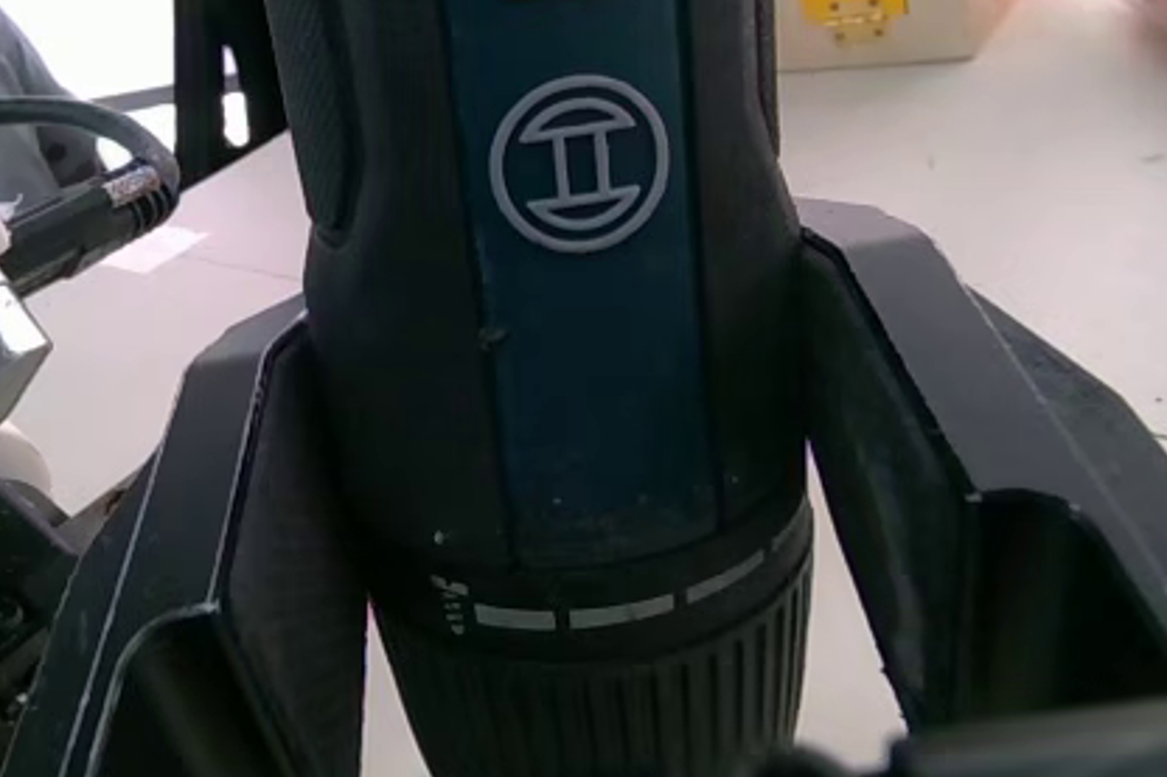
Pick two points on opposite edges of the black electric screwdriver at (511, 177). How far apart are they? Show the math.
Actual size ≈ 3.1 cm
Edge pixels: (306, 192), (774, 159)
Size in pixels = √((774 − 306)² + (192 − 159)²) = 469 px
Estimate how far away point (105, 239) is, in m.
0.148
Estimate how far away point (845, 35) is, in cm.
52.0
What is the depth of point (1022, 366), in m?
0.065
